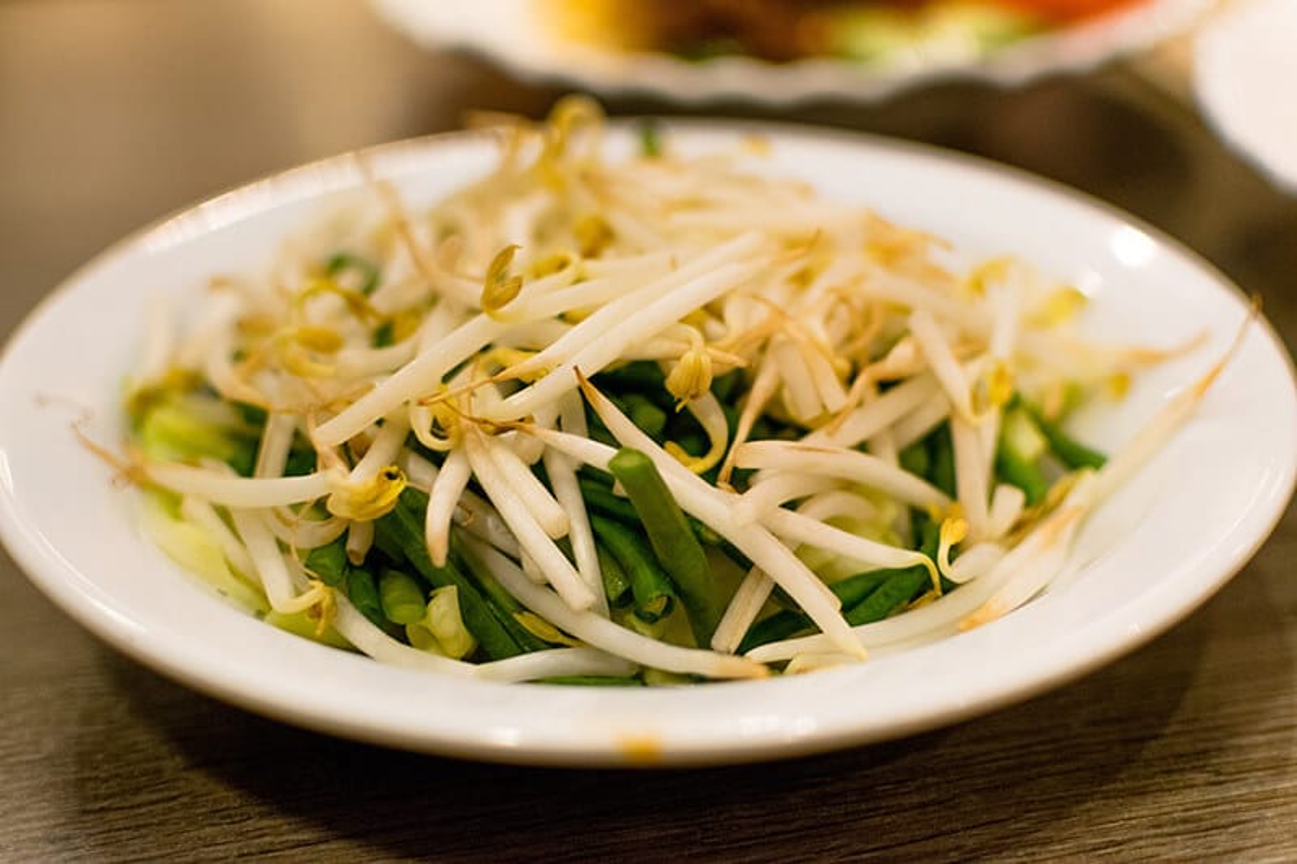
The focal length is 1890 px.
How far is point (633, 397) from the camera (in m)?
0.305
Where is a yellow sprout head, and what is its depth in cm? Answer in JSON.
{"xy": [368, 496], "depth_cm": 28.1}
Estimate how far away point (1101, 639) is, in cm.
25.6
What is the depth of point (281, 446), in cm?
31.2
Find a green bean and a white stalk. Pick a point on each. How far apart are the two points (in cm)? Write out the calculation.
Green bean: pixel (672, 540), depth ~ 27.9 cm
White stalk: pixel (613, 633), depth ~ 28.3 cm
Difference across the image ~ 1.7 cm
Depth difference = 28.3 - 27.9 = 0.4 cm
Total distance = sqrt(difference across the image**2 + depth difference**2) = sqrt(1.7**2 + 0.4**2) = 1.7 cm
